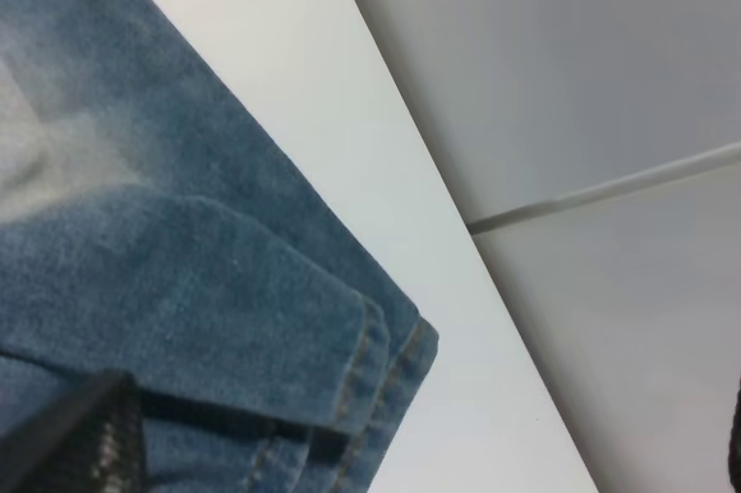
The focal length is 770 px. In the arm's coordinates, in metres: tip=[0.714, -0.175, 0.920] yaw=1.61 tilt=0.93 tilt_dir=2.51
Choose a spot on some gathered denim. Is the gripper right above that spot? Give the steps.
Gathered denim: pixel (171, 253)
Where the gripper would land: (89, 445)
Offset right in the image ≈ 0.011 m
Offset up in the image ≈ 0.058 m
Image right, in the arm's axes = (cos(yaw), sin(yaw)) = (cos(1.61), sin(1.61)) = (-0.039, 0.999)
Image up, in the arm's axes = (-sin(yaw), cos(yaw)) = (-0.999, -0.039)
Move = offset right × image right + offset up × image up = 0.011 × (-0.039, 0.999) + 0.058 × (-0.999, -0.039) = (-0.058, 0.009) m
Goal = tip + move = (0.714, -0.175) + (-0.058, 0.009) = (0.656, -0.166) m
Length of the move = √((-0.058)² + 0.009²) = 0.059 m
Lined up (within 0.02 m)? 0.059 ≥ 0.02, so no
